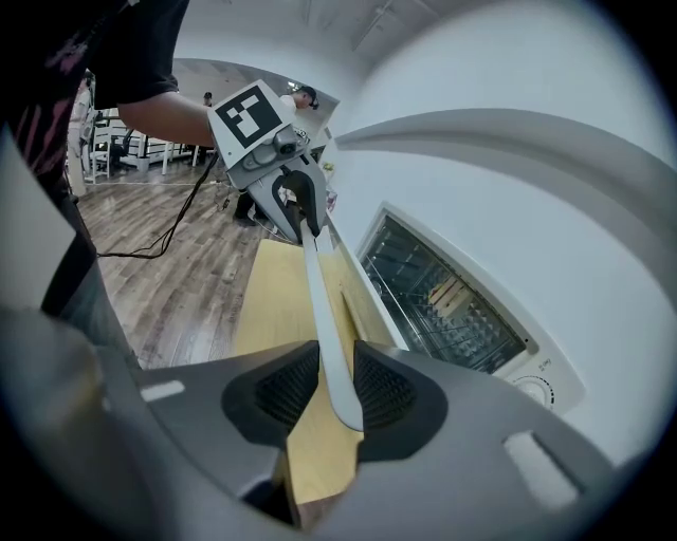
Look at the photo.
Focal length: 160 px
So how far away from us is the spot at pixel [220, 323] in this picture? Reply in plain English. The estimated depth of the spot at pixel [220, 323] from the camera is 33.1in.
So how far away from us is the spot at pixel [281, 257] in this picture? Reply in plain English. The estimated depth of the spot at pixel [281, 257] from the camera is 18.4in.
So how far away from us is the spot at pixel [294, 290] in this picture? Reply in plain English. The estimated depth of the spot at pixel [294, 290] from the camera is 15.1in.
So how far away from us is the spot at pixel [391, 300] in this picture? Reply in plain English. The estimated depth of the spot at pixel [391, 300] from the camera is 17.9in.
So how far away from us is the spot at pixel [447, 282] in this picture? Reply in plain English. The estimated depth of the spot at pixel [447, 282] from the camera is 11.7in.
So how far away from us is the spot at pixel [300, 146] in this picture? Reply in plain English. The estimated depth of the spot at pixel [300, 146] from the camera is 6.5in.
